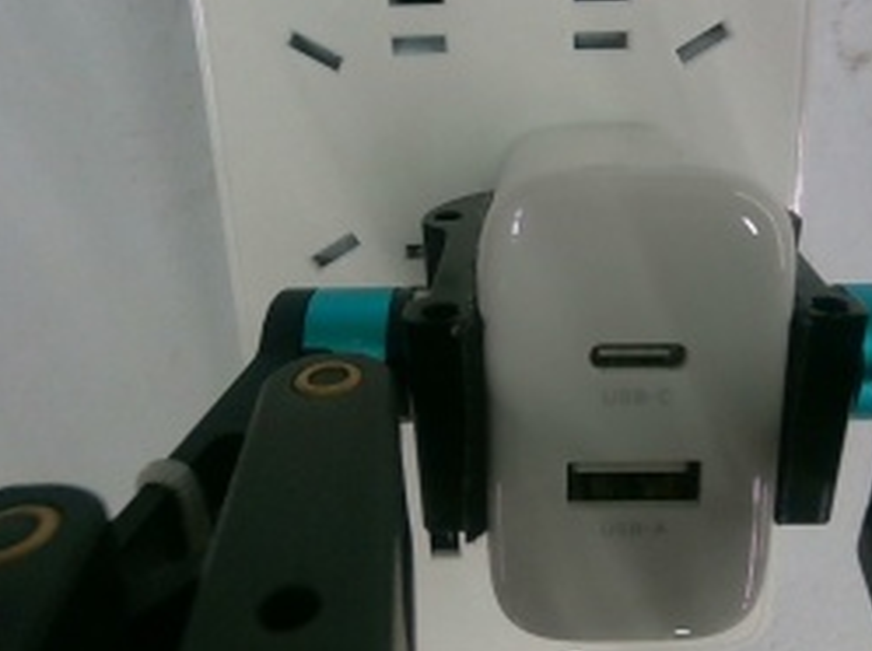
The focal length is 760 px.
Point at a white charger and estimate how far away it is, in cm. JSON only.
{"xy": [639, 239], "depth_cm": 7.9}
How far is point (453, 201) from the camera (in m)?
0.11
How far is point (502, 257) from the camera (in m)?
0.08
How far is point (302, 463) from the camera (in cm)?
6.3
